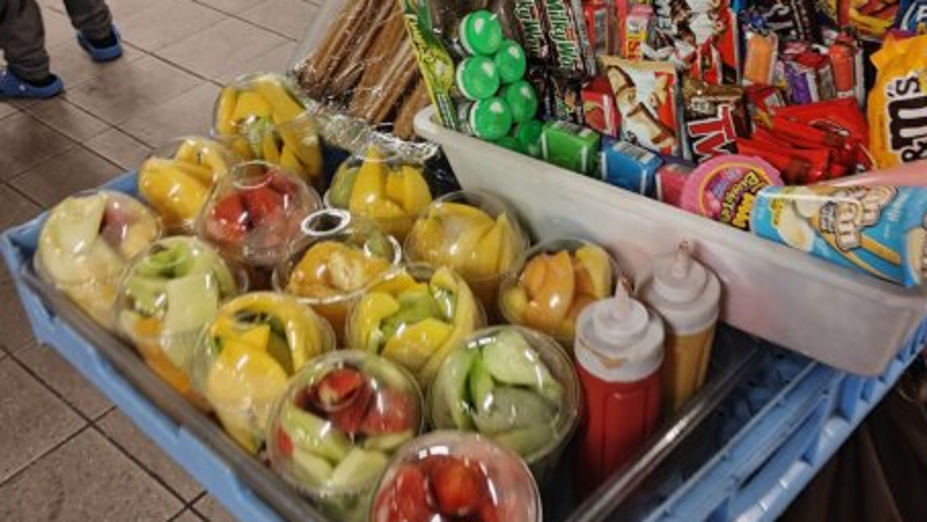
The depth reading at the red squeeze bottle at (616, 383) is 93.6 cm.
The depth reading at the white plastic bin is 99.5 cm.
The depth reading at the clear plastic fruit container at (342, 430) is 93.1 cm.
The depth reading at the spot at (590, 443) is 97.7 cm.
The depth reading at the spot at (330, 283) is 108.6 cm.
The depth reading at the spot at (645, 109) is 110.0 cm.
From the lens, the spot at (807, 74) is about 107.3 cm away.
